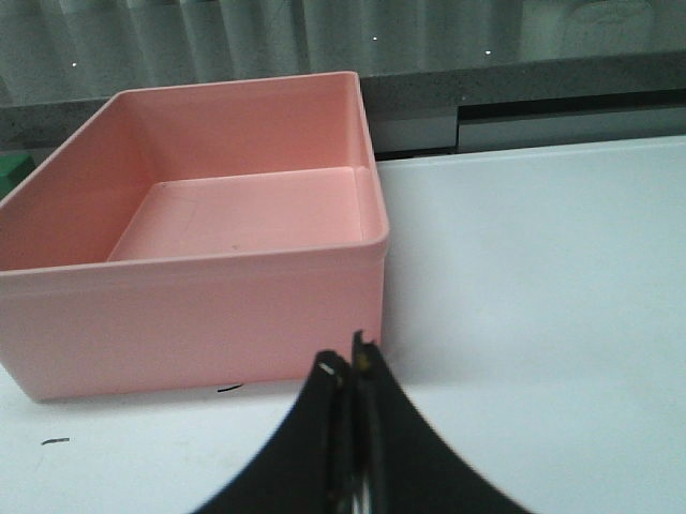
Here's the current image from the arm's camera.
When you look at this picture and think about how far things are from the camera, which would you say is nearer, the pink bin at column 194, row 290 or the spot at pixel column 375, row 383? the spot at pixel column 375, row 383
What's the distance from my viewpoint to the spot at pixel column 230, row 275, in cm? 27.2 cm
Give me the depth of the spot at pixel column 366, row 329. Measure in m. 0.300 m
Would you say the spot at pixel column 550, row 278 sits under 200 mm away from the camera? no
